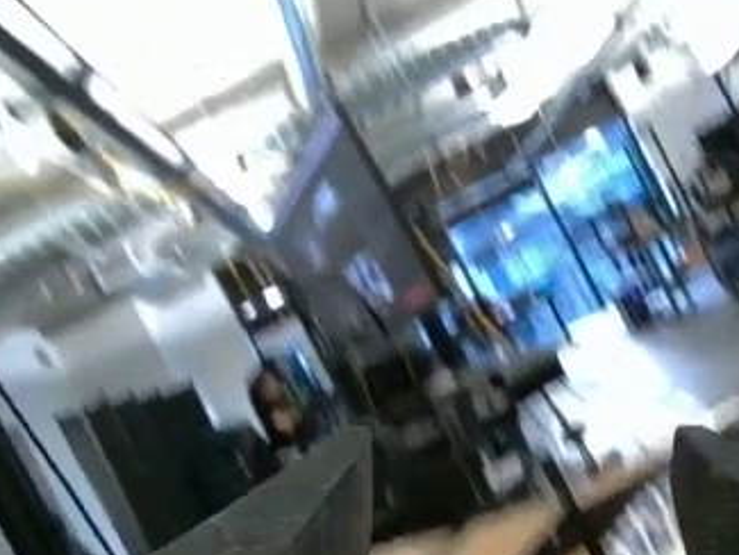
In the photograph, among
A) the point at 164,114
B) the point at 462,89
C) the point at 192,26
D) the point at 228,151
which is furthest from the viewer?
the point at 462,89

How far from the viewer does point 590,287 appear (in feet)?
18.021

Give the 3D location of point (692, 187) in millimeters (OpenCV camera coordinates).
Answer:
(2358, -660, 5210)

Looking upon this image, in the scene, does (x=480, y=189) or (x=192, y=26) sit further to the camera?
(x=480, y=189)

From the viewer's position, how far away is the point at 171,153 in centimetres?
462.4

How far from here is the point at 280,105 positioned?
4843mm

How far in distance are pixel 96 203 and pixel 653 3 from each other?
4.038 metres

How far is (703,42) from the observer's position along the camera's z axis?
5.107 meters

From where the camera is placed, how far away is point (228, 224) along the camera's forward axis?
508.3 centimetres

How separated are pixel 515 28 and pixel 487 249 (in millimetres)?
1628

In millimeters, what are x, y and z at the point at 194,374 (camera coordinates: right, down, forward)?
(-1153, 654, 5103)

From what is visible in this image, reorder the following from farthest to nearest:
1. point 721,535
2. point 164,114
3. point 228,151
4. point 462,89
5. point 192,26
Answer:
point 462,89 → point 228,151 → point 164,114 → point 192,26 → point 721,535

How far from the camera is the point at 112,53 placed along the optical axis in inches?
156.44

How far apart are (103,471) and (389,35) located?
3.465 metres

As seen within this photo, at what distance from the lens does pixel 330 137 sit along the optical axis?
1.317m

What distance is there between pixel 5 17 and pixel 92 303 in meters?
2.203

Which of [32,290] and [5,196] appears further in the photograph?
[32,290]

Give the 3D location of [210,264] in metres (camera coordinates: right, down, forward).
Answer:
(-1.047, -0.075, 5.155)

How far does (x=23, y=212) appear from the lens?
4.669 metres

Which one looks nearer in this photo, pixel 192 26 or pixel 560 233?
pixel 192 26

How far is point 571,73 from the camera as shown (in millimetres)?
5503

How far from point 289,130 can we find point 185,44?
1085 mm

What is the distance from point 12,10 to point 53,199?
4.675ft
